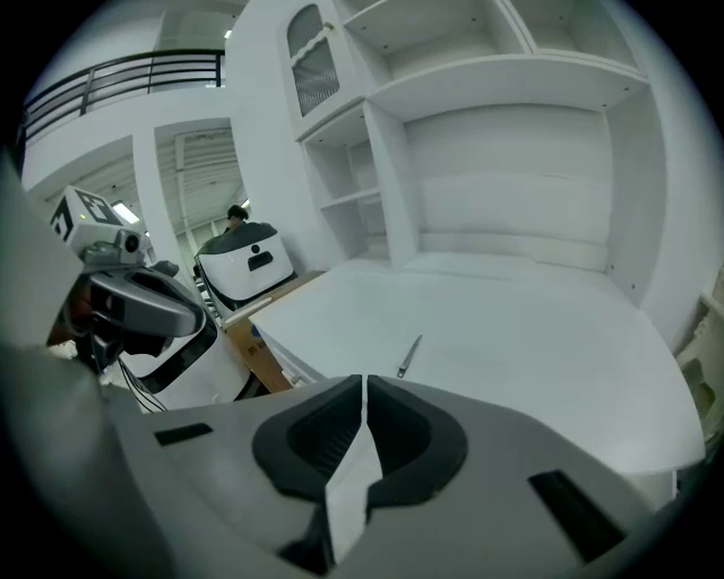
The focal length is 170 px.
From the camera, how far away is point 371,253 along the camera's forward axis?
75.4 centimetres

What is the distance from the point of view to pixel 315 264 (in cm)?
116.8

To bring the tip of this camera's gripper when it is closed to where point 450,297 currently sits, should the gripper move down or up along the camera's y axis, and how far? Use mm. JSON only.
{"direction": "up", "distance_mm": 38}

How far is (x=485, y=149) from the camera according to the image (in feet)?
1.223

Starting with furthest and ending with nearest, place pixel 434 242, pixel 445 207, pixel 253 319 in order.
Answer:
pixel 434 242, pixel 445 207, pixel 253 319

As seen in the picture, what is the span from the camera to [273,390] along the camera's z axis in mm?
791

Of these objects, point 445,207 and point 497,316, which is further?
point 445,207

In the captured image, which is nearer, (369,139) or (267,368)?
(369,139)

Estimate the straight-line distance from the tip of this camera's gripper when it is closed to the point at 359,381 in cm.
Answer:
0.8

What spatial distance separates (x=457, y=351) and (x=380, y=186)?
425 mm

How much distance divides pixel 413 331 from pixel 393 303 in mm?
104

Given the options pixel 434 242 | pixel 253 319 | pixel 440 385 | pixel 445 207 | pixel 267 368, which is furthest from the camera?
pixel 267 368

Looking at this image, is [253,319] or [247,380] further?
[247,380]

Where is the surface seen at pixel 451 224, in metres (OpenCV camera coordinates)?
(0.322, -0.244, 0.560)

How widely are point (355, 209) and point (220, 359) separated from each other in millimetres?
1011

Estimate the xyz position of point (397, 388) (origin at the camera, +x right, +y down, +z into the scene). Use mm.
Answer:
(19, 55, 88)

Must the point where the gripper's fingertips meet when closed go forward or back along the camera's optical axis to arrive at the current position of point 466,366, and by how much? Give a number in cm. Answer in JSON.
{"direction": "forward", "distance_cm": 9.4}

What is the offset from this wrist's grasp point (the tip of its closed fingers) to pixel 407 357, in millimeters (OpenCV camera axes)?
(72, 45, 131)

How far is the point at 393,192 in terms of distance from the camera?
17.55 inches

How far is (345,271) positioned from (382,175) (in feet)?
1.130

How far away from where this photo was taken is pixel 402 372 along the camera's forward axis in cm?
21.7

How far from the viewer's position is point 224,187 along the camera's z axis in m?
3.231

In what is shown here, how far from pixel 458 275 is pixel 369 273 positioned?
0.276 meters

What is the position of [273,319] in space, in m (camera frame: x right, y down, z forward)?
(-0.238, 0.074, 0.416)

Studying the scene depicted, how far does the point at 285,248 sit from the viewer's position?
1.334m

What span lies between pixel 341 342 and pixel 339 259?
462mm

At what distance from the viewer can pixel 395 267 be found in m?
0.513
